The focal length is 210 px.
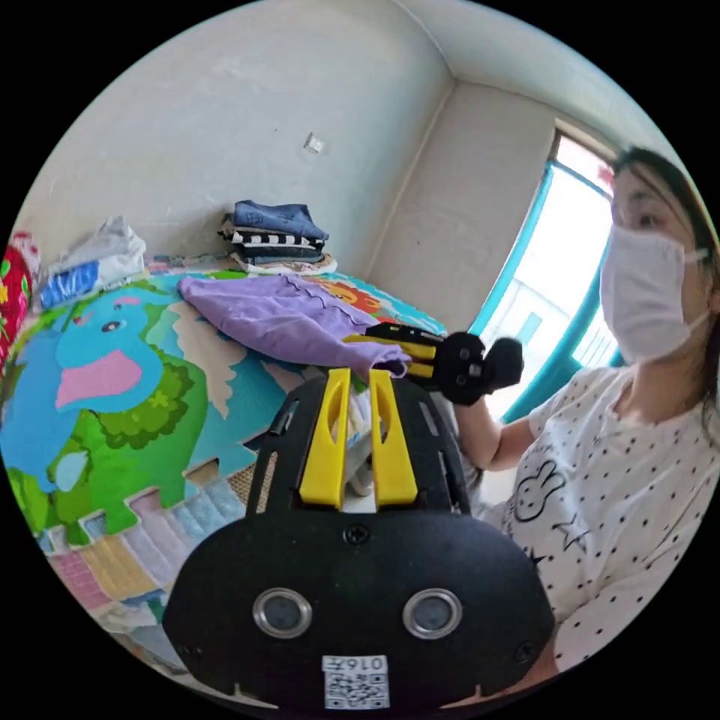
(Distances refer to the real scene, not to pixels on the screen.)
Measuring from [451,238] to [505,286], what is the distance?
0.672m

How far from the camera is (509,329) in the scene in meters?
1.814

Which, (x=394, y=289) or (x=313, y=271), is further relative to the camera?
(x=394, y=289)

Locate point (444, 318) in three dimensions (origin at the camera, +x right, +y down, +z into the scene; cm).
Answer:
(78.3, -46.0, 195.0)

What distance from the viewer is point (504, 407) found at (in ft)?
6.697

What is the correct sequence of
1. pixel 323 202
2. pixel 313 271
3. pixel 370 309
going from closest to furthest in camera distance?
pixel 370 309 < pixel 313 271 < pixel 323 202

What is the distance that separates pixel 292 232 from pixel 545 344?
234.7cm

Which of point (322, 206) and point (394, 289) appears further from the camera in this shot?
point (394, 289)

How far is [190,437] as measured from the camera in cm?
20.1

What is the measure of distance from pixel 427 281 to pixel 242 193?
1.699 meters

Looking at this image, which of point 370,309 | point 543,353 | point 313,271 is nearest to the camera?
point 370,309

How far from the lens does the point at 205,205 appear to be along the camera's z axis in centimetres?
67.4

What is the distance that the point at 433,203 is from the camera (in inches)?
63.77

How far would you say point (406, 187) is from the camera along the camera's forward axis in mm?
1669

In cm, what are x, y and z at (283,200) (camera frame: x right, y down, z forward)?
(-49.1, -100.3, 100.1)

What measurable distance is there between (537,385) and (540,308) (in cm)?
75.6

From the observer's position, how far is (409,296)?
2066 mm

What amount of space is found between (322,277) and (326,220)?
707 millimetres

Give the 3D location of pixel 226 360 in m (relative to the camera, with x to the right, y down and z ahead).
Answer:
(-0.243, -0.009, 0.326)

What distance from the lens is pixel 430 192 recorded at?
62.58 inches

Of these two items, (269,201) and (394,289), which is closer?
(269,201)

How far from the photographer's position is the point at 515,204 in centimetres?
124.0

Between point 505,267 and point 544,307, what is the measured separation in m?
0.581
